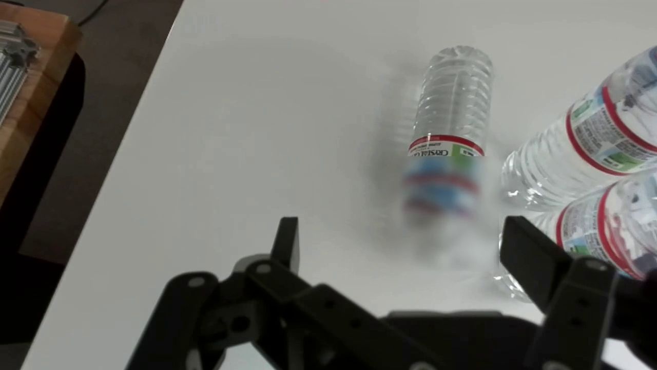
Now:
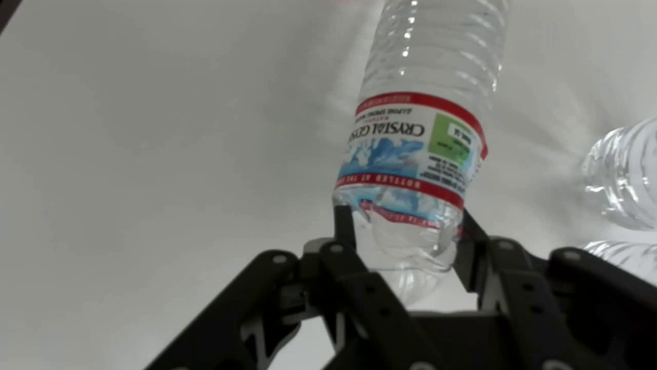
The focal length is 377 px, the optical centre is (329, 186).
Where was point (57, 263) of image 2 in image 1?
hidden
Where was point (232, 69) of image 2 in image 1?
[258, 178]
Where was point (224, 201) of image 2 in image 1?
hidden
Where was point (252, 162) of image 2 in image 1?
hidden
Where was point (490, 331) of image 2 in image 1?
on the gripper
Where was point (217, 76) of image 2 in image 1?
[249, 185]
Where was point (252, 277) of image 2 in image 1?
on the gripper
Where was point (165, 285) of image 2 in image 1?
hidden
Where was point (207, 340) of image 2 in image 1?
on the gripper
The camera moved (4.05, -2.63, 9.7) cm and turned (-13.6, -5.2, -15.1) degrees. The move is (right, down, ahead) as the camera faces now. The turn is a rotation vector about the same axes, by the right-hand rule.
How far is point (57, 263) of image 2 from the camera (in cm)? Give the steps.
Same point in image 1: hidden, so can't triangulate
Depth: about 22.0 cm
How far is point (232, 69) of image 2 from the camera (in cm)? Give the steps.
Same point in image 1: (258, 178)
Lens distortion: small
Without the rotation = (258, 178) rotated by (13.6, 5.2, 15.1) degrees = (307, 73)
Parallax in x = 307 - 232 = 75 px
Pixels from centre = 307 - 329 = -22 px
Depth = (focal length * move right - pixels from centre * move ahead) / parallax = (377 * 4.05 - (-22) * 9.7) / 75 = (1526.85 - (-213.4)) / 75 = 1740.25 / 75 = 23.2 cm
